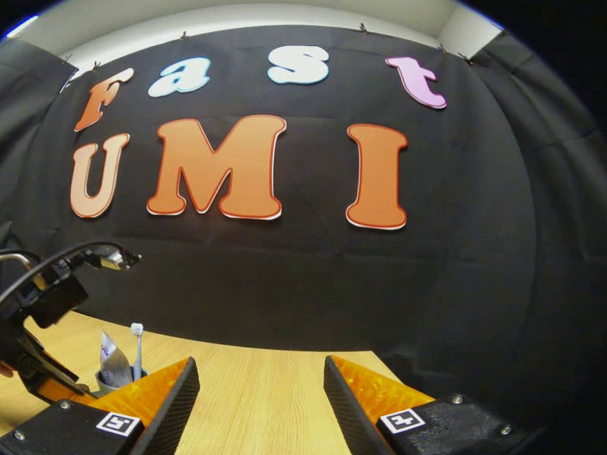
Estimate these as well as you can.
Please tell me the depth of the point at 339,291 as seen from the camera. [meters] 0.55 m.
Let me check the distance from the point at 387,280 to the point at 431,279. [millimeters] Around 117 mm, point to point.
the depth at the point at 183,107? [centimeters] 60 cm or so.
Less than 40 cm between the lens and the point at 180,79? No
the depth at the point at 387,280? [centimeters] Roughly 55 cm from the viewpoint.
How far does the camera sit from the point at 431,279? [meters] Its depth is about 0.54 m.
